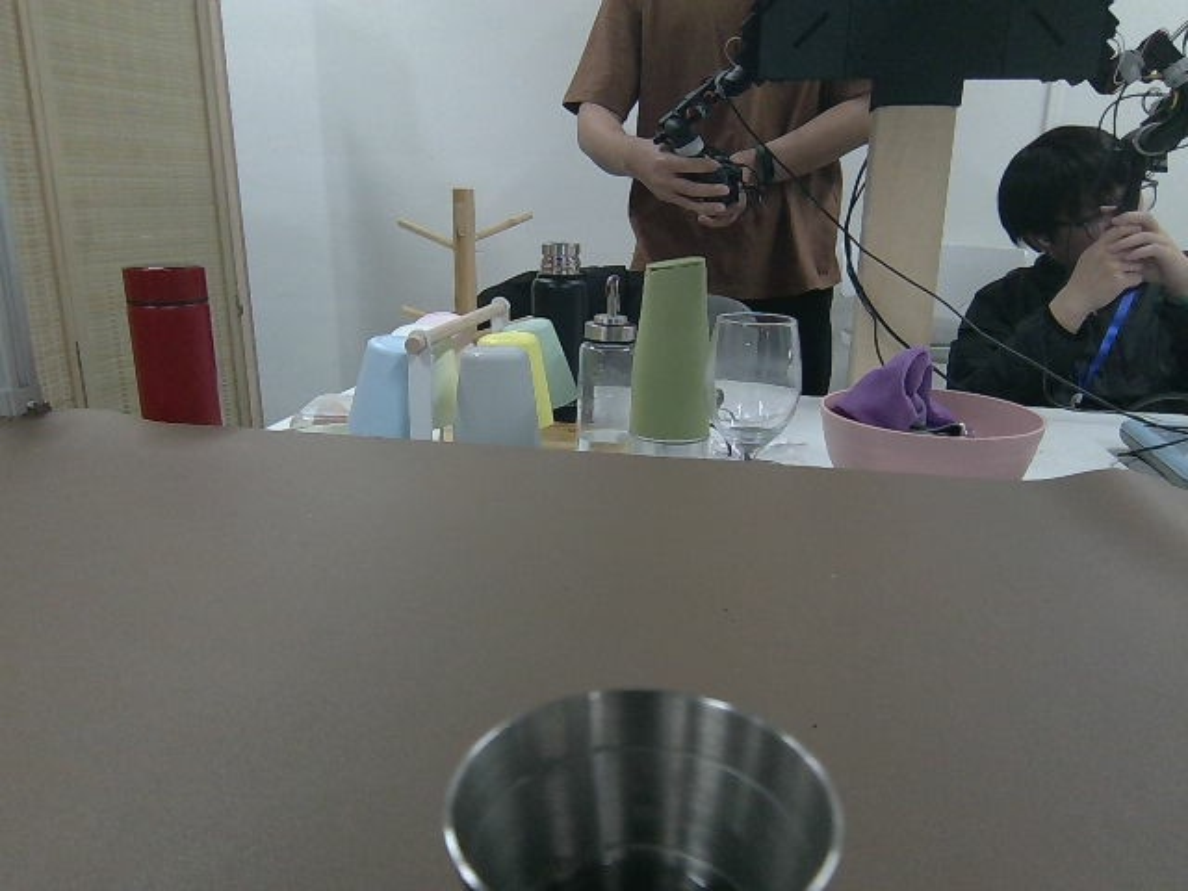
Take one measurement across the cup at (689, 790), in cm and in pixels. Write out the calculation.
Actual size ≈ 4.8 cm
Edge pixels: (448, 790), (832, 790)
Apparent size = 832 − 448 = 384 px
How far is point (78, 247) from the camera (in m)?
1.452
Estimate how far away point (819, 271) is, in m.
1.524
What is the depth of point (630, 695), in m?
0.125
